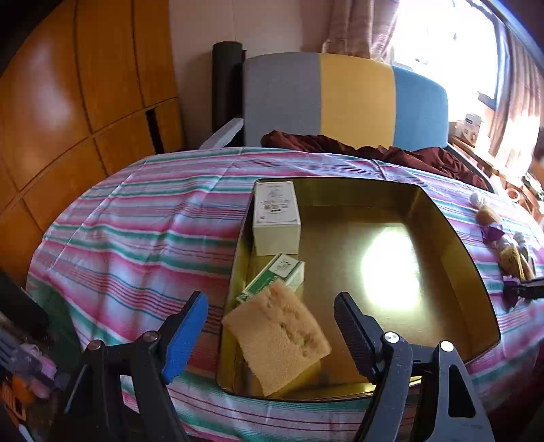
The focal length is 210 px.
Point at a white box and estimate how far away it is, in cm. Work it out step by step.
Position in the image: (276, 218)
Endpoints: (253, 219), (299, 217)
Apparent size = sqrt((299 - 253)^2 + (219 - 217)^2) = 46 px
Real size ≈ 5.1 cm
Depth = focal length * real size / apparent size = 210 * 5.1 / 46 = 23.3 cm
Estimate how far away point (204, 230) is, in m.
0.304
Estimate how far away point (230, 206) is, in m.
0.343
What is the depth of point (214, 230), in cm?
30.2
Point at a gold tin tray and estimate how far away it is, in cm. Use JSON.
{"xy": [378, 241], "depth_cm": 26.4}
